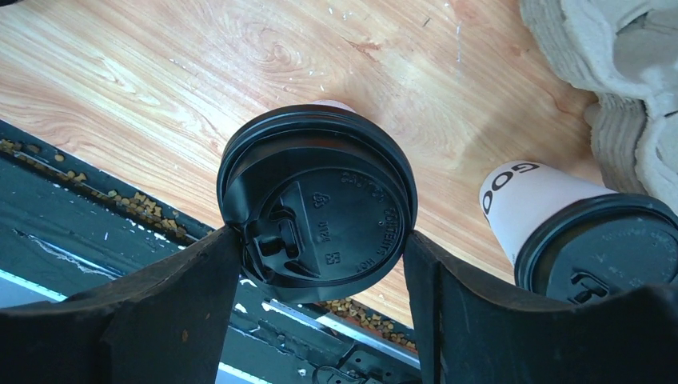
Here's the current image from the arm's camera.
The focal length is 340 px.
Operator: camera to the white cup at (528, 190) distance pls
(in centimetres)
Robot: It's roughly 23.3 cm from the lens.
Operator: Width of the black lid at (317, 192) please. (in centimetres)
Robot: It's about 6.8 cm across.
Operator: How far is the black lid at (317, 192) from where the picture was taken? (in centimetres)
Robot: 12.1 cm.
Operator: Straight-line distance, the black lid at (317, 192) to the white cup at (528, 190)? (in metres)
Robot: roughly 0.179 m
